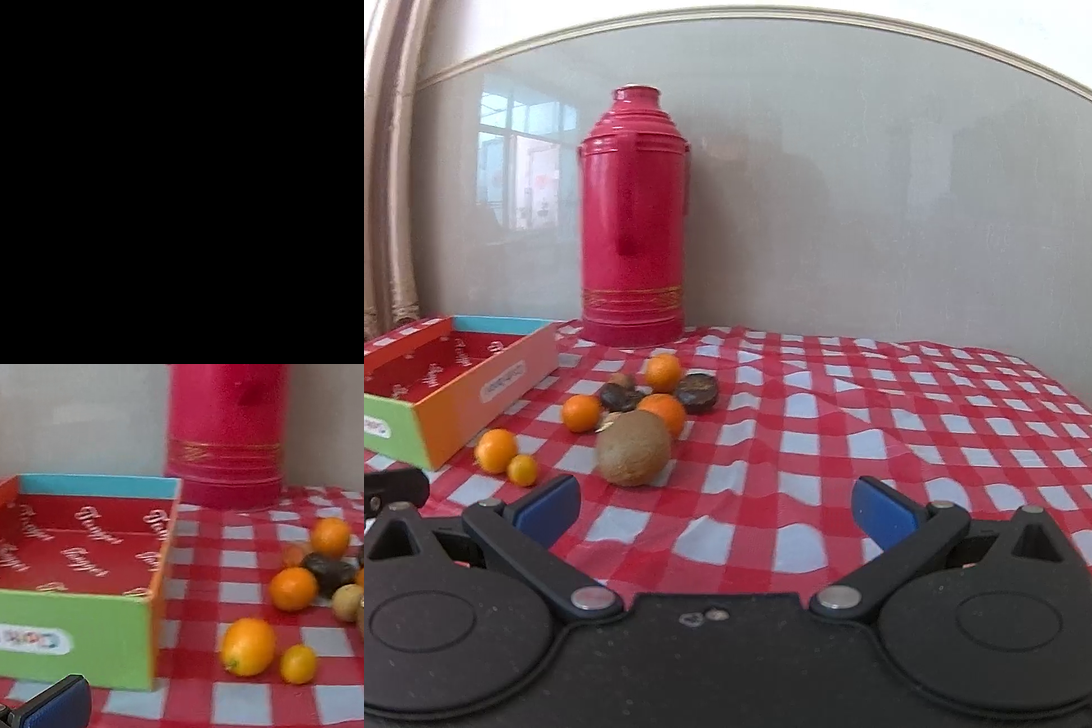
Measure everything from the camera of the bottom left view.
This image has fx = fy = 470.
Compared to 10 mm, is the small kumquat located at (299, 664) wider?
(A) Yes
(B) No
(A)
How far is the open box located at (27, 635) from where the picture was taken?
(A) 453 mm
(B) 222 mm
(B)
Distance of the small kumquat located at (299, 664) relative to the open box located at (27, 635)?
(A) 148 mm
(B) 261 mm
(A)
